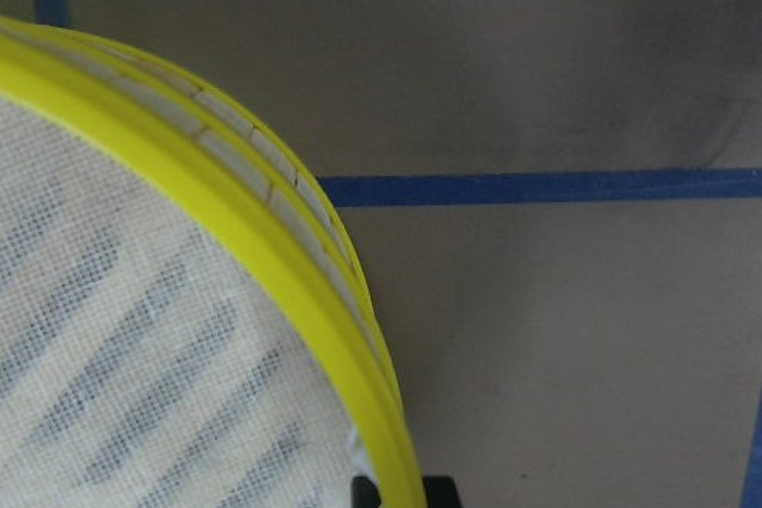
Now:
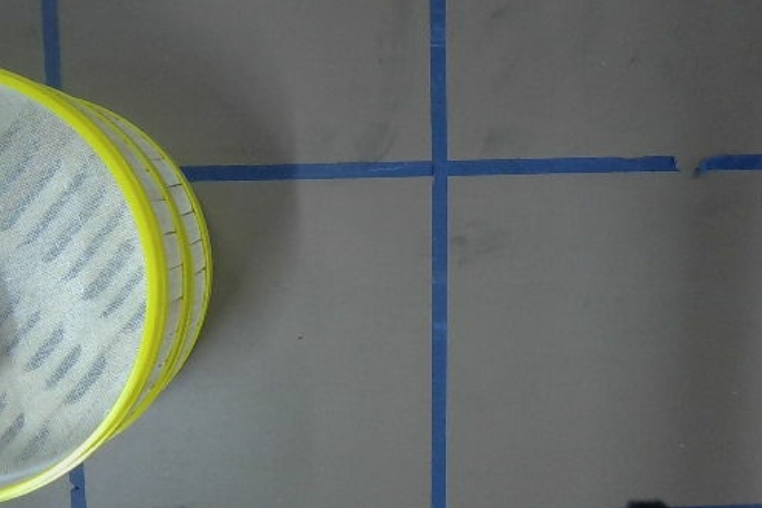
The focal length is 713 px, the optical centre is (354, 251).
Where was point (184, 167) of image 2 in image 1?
[326, 180]
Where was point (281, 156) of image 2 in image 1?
[522, 159]
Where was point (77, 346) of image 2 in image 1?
out of view
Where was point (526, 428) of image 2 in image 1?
out of view
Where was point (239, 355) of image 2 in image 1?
hidden
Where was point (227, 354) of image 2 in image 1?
hidden
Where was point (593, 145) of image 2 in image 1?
out of view
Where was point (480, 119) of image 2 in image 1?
out of view
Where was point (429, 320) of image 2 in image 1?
[748, 443]
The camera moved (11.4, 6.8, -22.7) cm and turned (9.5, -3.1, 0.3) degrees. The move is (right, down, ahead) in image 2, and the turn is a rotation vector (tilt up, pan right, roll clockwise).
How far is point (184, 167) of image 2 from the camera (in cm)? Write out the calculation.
Same point in image 1: (326, 180)
Lens distortion: small
Without the rotation = (326, 180) rotated by (-9.5, 3.1, -0.3) degrees = (365, 299)
Parallax in x = 365 - 184 = 181 px
Pixels from centre = 365 - 354 = 11 px
Depth = (focal length * move right - pixels from centre * move ahead) / parallax = (713 * 11.4 - 11 * (-22.7)) / 181 = (8128.2 - (-249.7)) / 181 = 8377.9 / 181 = 46.3 cm
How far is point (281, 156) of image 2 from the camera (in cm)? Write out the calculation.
Same point in image 1: (522, 159)
Lens distortion: small
Without the rotation = (522, 159) rotated by (-9.5, 3.1, -0.3) degrees = (562, 276)
Parallax in x = 562 - 281 = 281 px
Pixels from centre = 562 - 354 = 208 px
Depth = (focal length * move right - pixels from centre * move ahead) / parallax = (713 * 11.4 - 208 * (-22.7)) / 281 = (8128.2 - (-4721.6)) / 281 = 12849.8 / 281 = 45.7 cm
